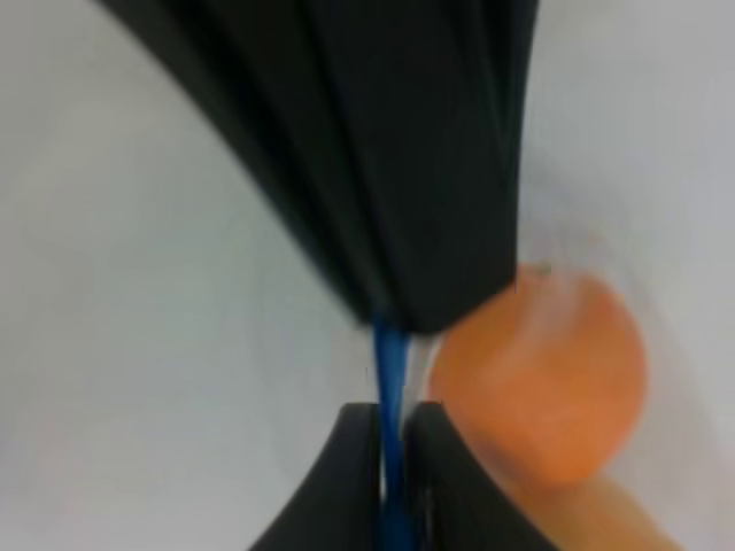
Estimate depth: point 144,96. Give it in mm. 246 mm
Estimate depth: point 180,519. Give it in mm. 255 mm
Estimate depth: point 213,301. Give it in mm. 257 mm
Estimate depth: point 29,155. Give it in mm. 235 mm
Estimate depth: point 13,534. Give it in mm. 234 mm
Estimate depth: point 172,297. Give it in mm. 252 mm
